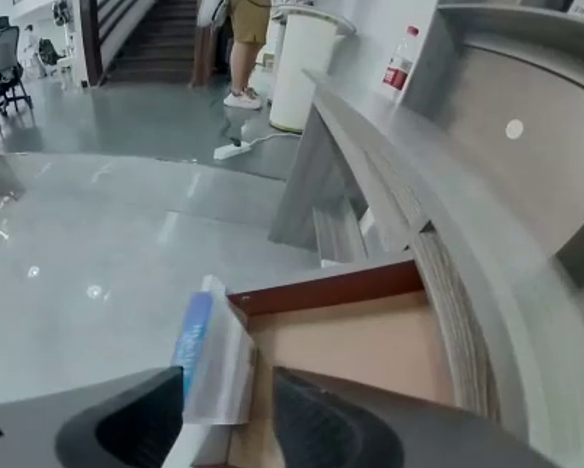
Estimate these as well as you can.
How far is the open wooden drawer seen at [345, 284] from where the picture was taken, in millimeters? Roughly is fine. Spell it out.
=> two hundred nine millimetres
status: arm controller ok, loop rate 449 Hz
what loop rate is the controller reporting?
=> The controller is reporting a loop rate of 449 Hz.
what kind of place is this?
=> indoor office or lab space
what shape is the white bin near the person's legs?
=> roughly cylindrical
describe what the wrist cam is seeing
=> A gripper holds a clear plastic item with a blue part at the edge of an open drawer, with a grey floor, a person's legs and a staircase in the background.
Using depth, how far is the open wooden drawer seen at [345, 284] from point [342, 226], in millimeters? Roughly is fine. Spell it out.
=> six hundred forty-seven millimetres
